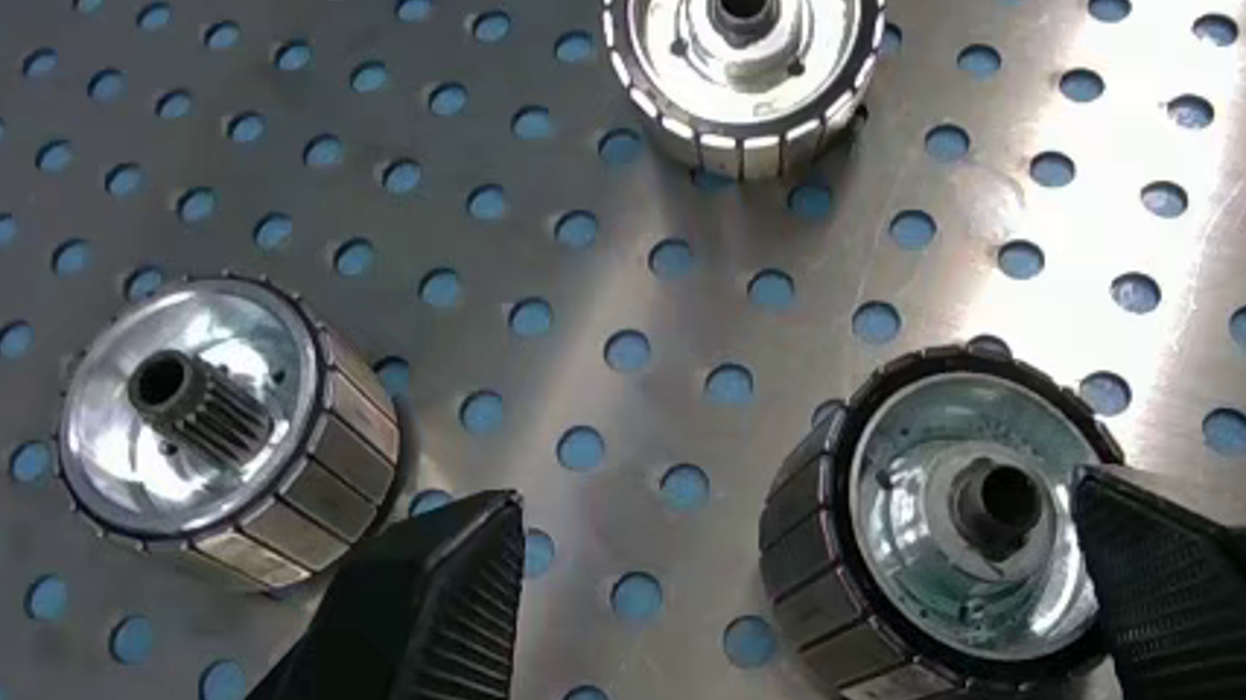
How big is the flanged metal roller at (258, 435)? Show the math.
Actual size ≈ 4.4 cm
Endpoints: (71, 370), (391, 482)
Size in the image = √((391 − 71)² + (482 − 370)²) = 339 px
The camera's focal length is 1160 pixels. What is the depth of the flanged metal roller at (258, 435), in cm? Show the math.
Distance from the camera = focal length × actual size / size in the image = 1160 × 4.4 / 339 = 15.1 cm
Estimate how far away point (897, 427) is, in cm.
13.2
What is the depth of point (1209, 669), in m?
0.083
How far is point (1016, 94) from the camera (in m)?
0.174
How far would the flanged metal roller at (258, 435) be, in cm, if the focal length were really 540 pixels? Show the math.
Distance from the camera = focal length × actual size / size in the image = 540 × 4.4 / 339 = 7.0 cm
